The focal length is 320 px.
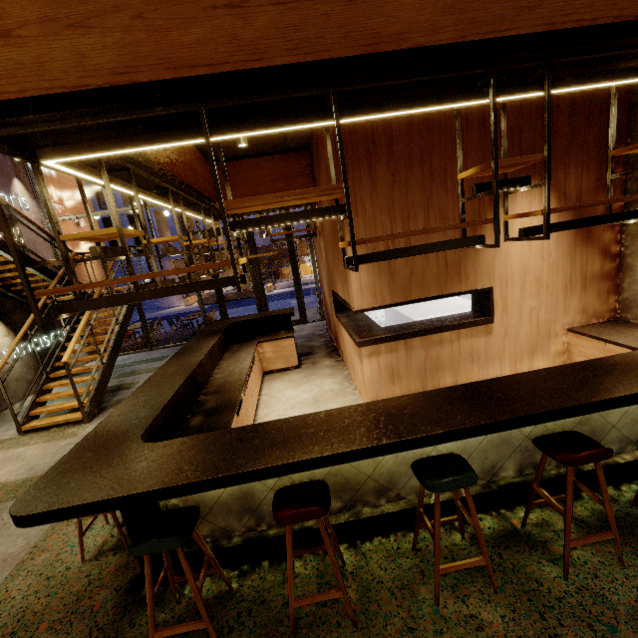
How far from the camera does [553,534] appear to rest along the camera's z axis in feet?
8.66

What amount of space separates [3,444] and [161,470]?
19.3 feet

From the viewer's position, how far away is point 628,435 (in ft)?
9.96

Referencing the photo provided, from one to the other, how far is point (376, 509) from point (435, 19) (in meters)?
3.73

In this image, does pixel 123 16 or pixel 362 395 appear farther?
pixel 362 395

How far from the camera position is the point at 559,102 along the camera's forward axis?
4.15 m

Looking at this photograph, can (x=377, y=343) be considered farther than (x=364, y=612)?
Yes

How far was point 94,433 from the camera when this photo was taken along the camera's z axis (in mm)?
3068

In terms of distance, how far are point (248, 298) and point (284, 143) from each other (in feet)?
58.5

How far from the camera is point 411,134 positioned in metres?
4.06

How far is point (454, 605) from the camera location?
7.42 feet

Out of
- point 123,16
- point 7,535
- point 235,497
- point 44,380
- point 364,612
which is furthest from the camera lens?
point 44,380

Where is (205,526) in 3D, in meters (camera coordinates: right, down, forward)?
(-1.00, 1.83, 2.81)

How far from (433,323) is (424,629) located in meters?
3.48

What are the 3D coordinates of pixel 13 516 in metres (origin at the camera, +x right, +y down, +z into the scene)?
(-2.02, 1.31, 2.11)

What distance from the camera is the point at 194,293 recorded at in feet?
98.5

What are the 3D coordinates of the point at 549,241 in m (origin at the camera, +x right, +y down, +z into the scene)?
(3.29, -1.10, 4.54)

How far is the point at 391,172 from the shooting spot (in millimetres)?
4141

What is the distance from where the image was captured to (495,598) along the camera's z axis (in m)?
2.26

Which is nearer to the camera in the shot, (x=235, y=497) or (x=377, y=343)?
(x=235, y=497)

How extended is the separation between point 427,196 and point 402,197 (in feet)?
1.12

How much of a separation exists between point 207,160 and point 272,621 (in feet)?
22.8

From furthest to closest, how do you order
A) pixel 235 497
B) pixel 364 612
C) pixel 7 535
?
pixel 7 535 > pixel 235 497 > pixel 364 612
